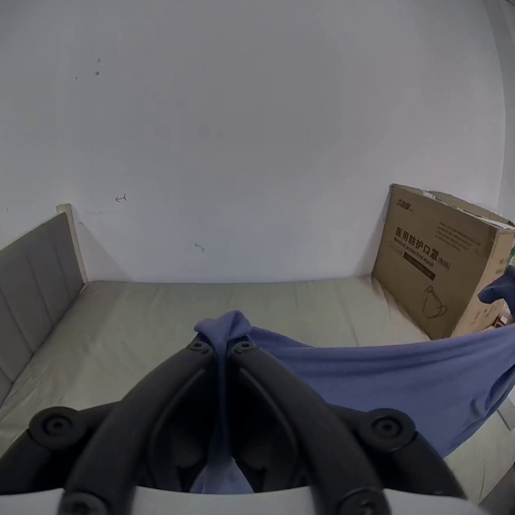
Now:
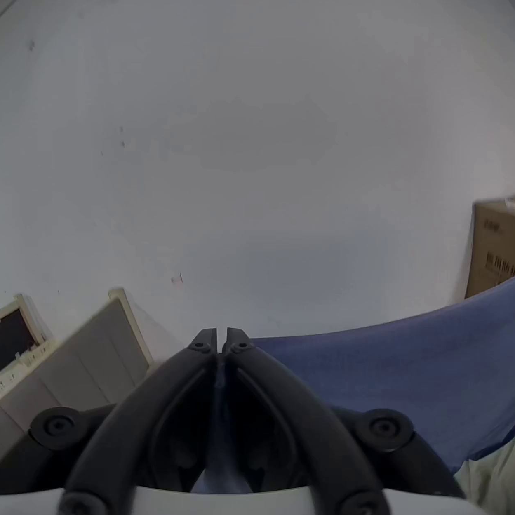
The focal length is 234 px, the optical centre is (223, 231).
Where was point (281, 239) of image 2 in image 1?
[214, 175]
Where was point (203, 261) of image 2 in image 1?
[146, 185]
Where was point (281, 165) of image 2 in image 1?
[227, 116]
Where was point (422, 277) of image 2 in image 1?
[333, 235]
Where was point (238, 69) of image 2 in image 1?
[212, 34]
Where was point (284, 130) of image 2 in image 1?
[235, 89]
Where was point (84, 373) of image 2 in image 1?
[28, 273]
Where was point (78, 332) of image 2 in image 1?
[28, 233]
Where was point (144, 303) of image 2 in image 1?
[88, 220]
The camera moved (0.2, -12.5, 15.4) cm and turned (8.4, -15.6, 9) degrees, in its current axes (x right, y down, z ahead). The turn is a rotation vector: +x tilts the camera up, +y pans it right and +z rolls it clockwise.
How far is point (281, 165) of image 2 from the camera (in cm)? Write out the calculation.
Match in image 1: (227, 116)
Lens distortion: too large to triangulate
Depth ≈ 70.0 cm
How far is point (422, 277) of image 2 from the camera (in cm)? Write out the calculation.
Match in image 1: (333, 235)
Lens distortion: too large to triangulate
Depth ≈ 68.2 cm
